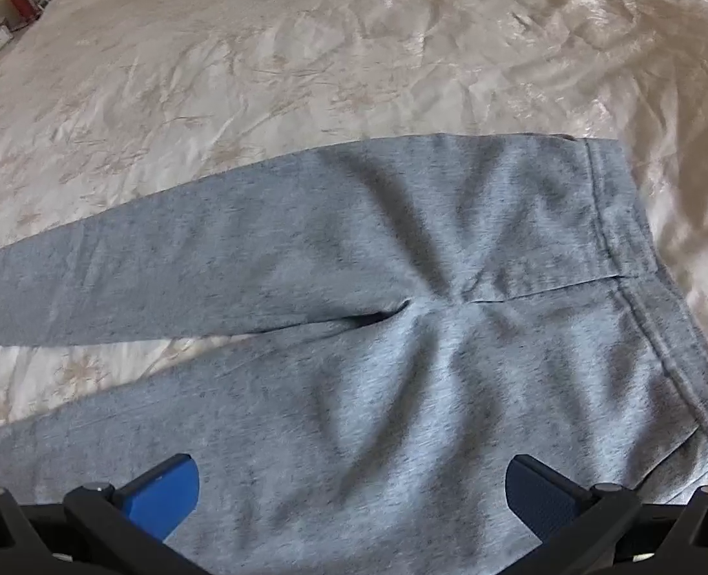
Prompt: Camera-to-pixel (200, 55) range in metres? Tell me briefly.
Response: Looks like 0.684 m.

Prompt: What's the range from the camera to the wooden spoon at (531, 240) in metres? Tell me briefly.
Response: I don't see the wooden spoon anywhere in the frame.

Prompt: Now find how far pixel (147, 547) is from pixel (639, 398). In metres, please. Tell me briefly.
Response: Just about 0.344 m.

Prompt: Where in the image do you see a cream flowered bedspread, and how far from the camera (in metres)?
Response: (343, 33), 0.624 m

